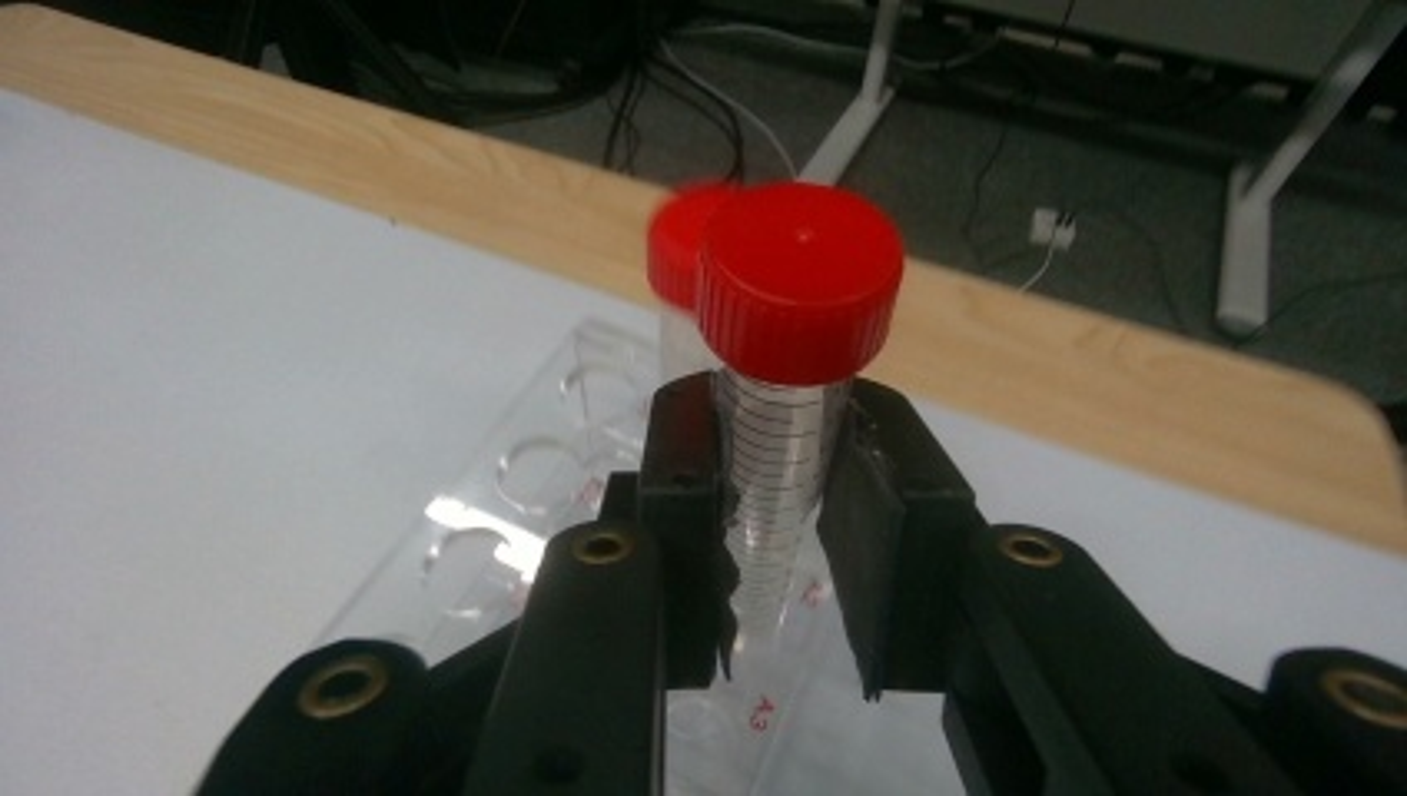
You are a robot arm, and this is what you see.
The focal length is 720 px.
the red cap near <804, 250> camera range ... 66 mm
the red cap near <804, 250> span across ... 18 mm
